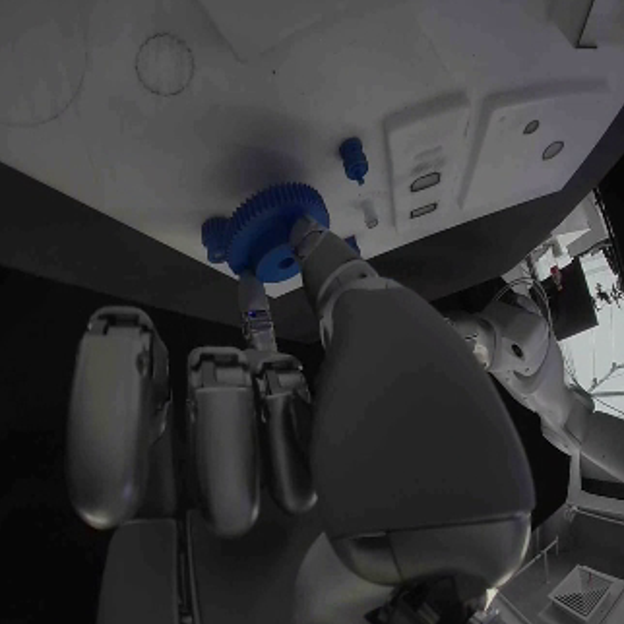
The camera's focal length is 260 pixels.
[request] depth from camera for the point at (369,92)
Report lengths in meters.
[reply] 0.109 m
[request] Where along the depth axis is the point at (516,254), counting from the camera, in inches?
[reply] 16.8 in
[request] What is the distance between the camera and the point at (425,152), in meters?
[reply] 0.142 m
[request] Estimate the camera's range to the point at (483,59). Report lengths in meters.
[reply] 0.091 m
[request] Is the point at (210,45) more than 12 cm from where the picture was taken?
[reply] no
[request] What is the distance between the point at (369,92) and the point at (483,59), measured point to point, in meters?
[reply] 0.063 m
